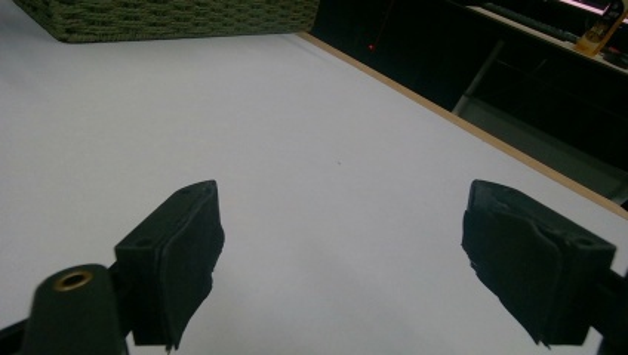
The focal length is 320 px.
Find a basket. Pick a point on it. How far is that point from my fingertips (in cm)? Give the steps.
Where the fingertips would meet: pixel (338, 196), depth ≈ 11.2 cm
Basket: pixel (79, 21), depth ≈ 29.5 cm
Forward = object depth - fingertip depth = 29.5 - 11.2 = 18.3 cm
Right of the fingertips ≈ -22.5 cm
Down from the fingertips ≈ -15.1 cm
Distance = √(forward² + right² + down²) = √(18.3² + (-22.5)² + (-15.1)²) = 32.7 cm
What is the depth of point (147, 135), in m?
0.231
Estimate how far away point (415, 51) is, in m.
1.742
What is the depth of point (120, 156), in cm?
20.8
